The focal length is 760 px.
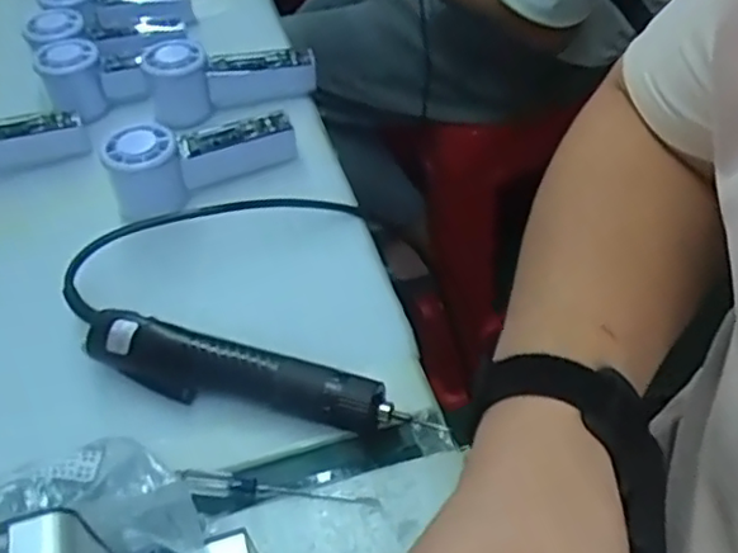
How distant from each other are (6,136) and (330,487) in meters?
0.44

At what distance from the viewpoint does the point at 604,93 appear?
41.0 cm

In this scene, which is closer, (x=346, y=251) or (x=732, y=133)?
(x=732, y=133)

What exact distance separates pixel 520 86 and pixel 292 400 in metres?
0.61

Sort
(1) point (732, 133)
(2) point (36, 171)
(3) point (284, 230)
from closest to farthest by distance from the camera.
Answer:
(1) point (732, 133)
(3) point (284, 230)
(2) point (36, 171)

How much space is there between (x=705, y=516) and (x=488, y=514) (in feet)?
0.42

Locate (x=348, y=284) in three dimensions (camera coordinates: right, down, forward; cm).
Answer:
(-1.6, 0.6, 59.0)

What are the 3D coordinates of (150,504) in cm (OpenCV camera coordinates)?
(-10.1, 10.6, 35.2)

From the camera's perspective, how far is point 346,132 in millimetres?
1039

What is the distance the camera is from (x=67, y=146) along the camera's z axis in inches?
26.50

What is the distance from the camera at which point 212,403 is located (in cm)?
48.7

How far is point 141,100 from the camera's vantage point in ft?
2.36

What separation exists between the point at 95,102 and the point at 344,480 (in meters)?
0.46

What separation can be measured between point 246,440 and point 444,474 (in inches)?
4.84

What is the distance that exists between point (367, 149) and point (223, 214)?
541 millimetres

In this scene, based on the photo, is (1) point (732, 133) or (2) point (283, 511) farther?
(2) point (283, 511)

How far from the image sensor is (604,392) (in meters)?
0.30

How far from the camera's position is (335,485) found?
438 mm

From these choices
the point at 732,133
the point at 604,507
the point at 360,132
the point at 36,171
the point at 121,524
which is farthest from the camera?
the point at 360,132

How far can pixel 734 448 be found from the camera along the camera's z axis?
11.85 inches

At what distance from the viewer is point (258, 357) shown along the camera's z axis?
465mm

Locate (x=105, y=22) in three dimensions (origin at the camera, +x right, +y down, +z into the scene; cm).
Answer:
(-27.0, -26.1, 77.9)

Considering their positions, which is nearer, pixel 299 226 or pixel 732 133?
pixel 732 133
